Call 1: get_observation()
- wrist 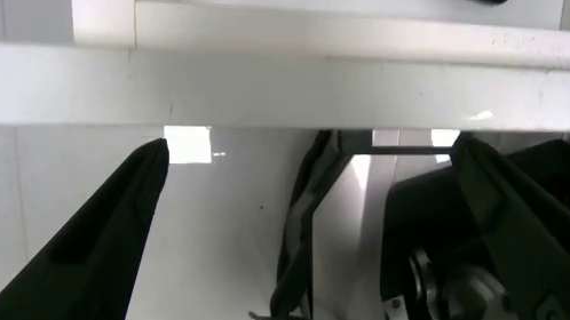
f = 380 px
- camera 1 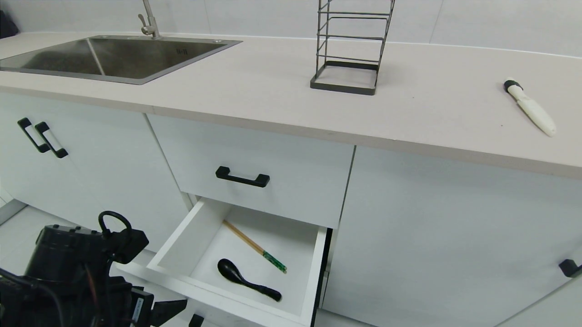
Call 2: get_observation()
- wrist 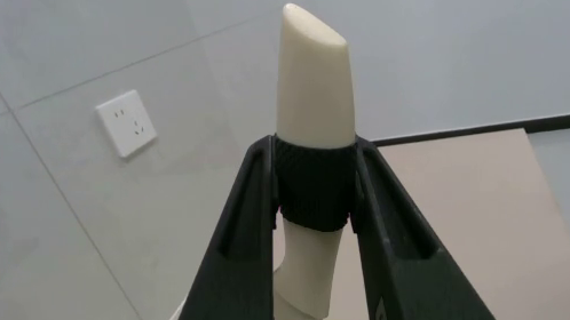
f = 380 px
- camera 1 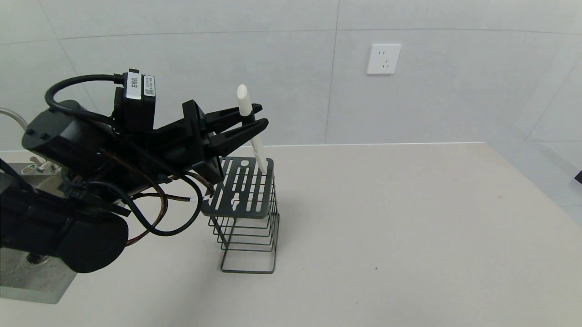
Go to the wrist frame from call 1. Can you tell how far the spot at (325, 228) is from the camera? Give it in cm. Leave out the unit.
40.9
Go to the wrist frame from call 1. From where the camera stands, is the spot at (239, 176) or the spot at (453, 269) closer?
spot at (453, 269)
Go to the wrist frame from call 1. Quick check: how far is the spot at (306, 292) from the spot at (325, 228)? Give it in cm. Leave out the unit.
9.7
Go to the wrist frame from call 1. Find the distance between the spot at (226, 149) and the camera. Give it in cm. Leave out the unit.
62.4
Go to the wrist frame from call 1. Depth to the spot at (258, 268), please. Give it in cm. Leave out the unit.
67.4
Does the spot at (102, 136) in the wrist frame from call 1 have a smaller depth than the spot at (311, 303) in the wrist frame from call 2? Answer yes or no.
No.
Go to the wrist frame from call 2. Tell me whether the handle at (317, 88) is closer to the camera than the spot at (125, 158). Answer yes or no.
Yes.
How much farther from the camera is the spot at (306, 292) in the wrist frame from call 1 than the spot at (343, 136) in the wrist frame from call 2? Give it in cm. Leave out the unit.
34.5
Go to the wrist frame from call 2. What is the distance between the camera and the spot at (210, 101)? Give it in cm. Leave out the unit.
72.0
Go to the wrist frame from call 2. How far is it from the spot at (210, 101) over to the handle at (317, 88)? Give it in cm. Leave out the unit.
64.6
